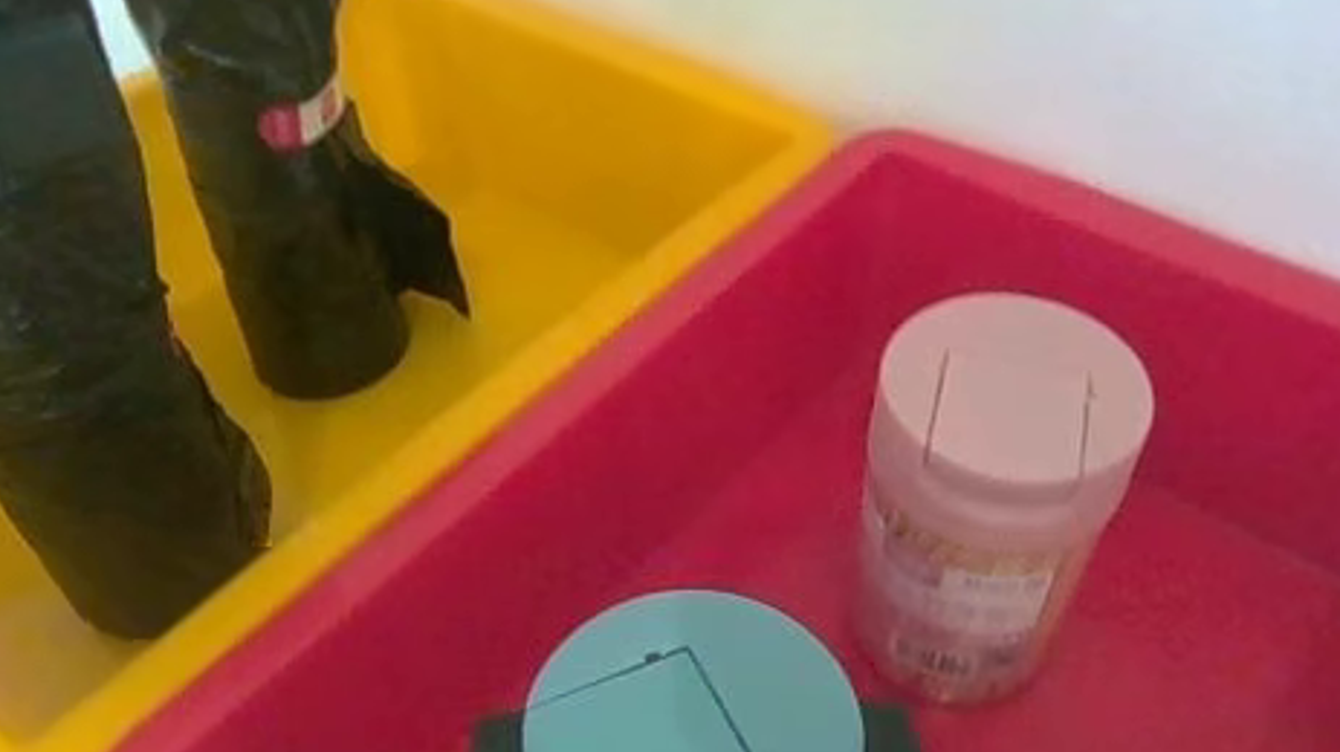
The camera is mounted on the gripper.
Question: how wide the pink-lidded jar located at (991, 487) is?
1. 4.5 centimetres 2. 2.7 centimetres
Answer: 1. 4.5 centimetres

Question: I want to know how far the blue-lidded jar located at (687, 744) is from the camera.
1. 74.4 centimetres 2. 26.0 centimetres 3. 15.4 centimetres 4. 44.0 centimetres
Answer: 3. 15.4 centimetres

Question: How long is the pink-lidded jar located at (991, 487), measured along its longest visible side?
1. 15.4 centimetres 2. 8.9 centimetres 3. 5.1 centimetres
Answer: 2. 8.9 centimetres

